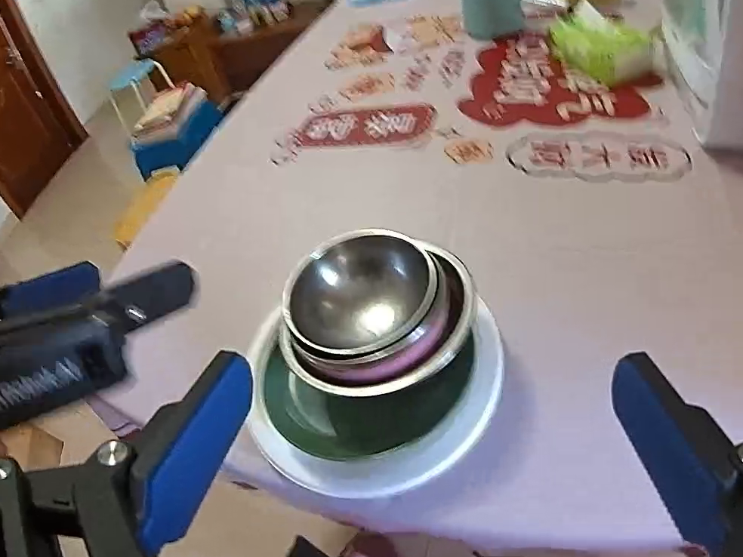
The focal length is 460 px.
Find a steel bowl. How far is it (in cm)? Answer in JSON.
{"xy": [365, 289], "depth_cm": 33.1}
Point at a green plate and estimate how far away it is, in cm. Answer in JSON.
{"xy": [336, 429], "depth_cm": 31.0}
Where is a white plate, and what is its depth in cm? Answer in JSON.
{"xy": [382, 476], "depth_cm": 29.8}
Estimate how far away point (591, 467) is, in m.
0.293
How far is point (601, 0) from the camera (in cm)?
82.6
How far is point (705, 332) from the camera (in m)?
0.344
